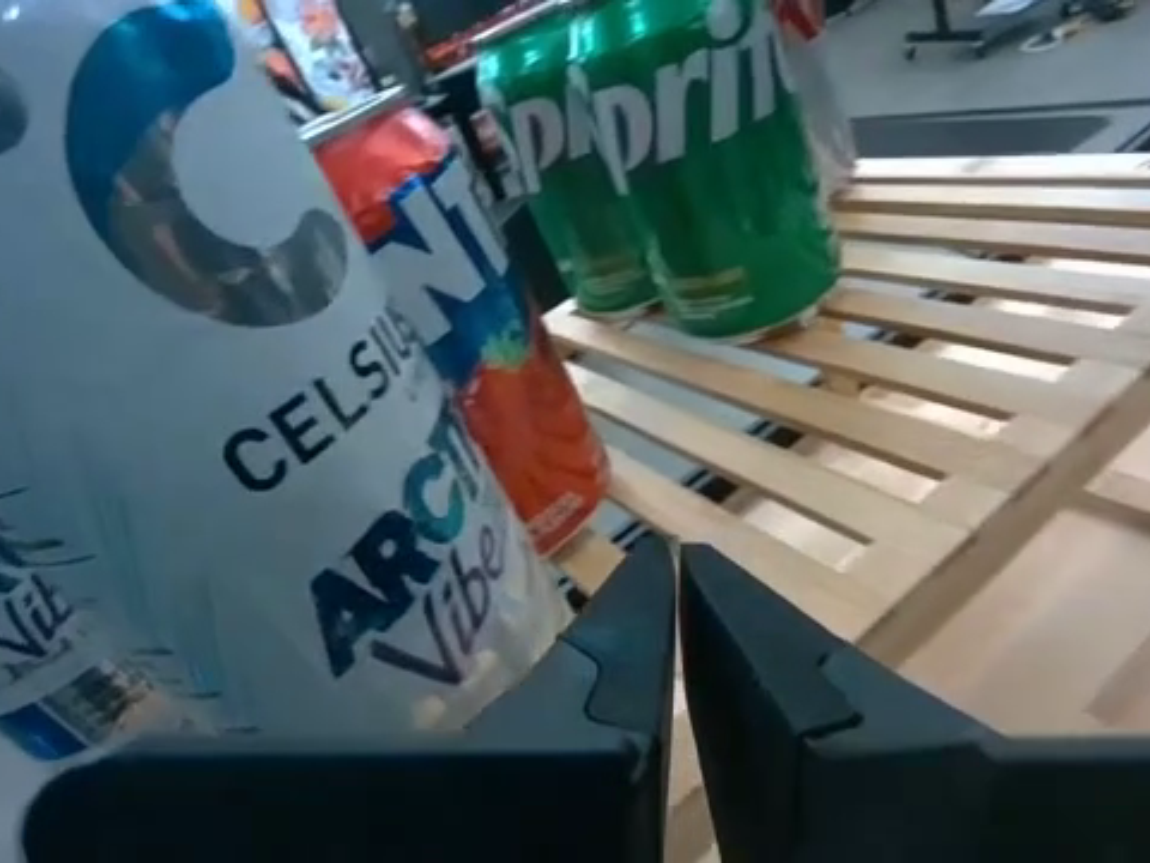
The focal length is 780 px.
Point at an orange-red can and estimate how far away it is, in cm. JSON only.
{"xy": [391, 164], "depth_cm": 16.4}
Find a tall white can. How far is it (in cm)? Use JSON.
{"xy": [135, 358], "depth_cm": 7.5}
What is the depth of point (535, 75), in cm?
27.6
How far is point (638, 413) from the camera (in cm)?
26.6
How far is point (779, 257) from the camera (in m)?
0.25
